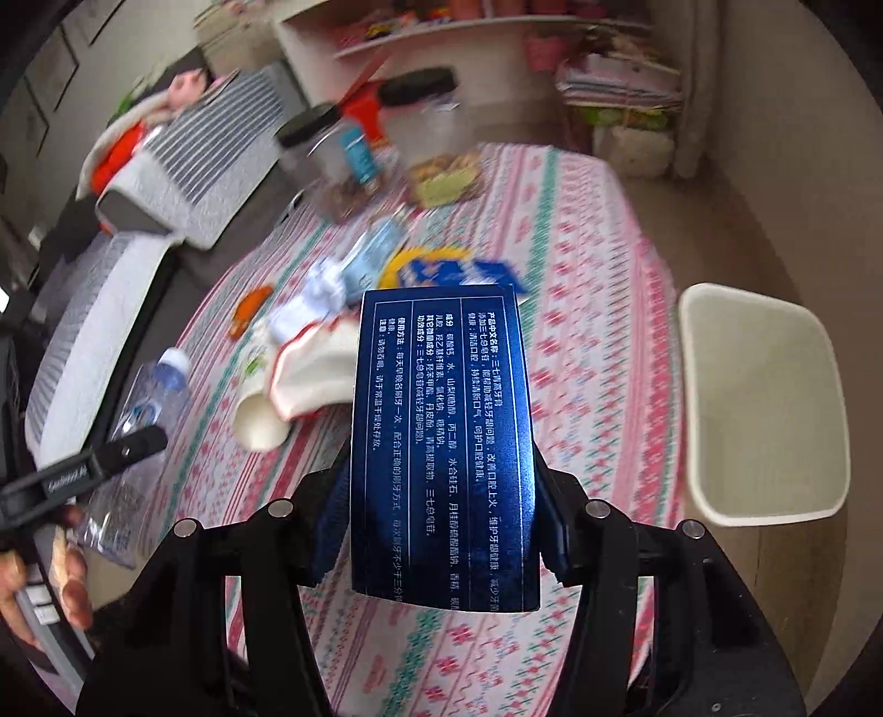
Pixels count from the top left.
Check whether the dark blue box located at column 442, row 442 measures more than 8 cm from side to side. No
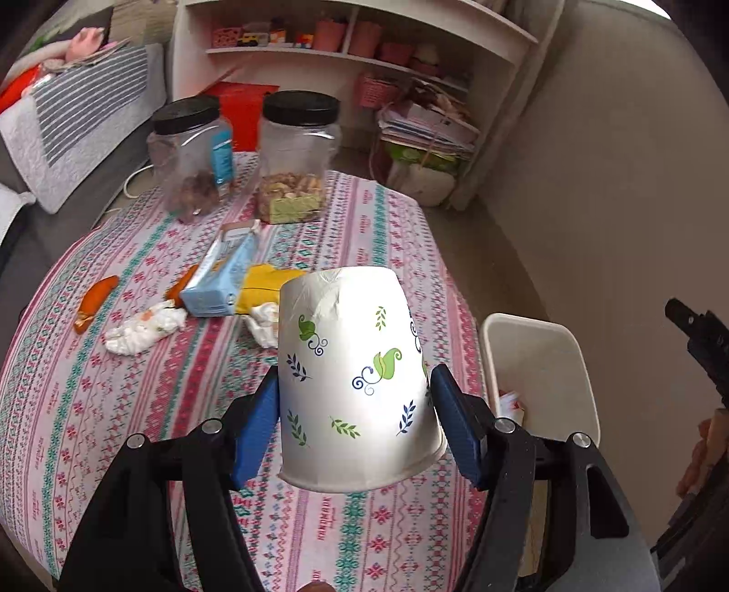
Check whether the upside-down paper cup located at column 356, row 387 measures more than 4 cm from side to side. Yes
